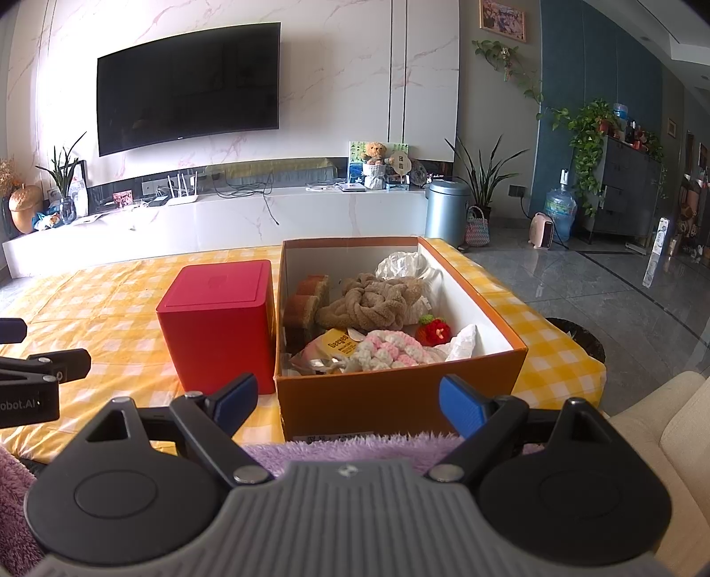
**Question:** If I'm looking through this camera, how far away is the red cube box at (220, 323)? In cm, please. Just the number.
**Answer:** 31

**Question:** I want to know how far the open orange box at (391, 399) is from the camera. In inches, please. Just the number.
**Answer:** 10

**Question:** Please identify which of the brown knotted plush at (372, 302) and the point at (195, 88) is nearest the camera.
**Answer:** brown knotted plush at (372, 302)

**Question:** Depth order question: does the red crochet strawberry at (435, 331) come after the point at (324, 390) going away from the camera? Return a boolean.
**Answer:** true

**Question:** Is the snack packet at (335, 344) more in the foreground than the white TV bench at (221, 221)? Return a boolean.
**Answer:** true

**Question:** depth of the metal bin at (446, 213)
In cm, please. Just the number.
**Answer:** 182

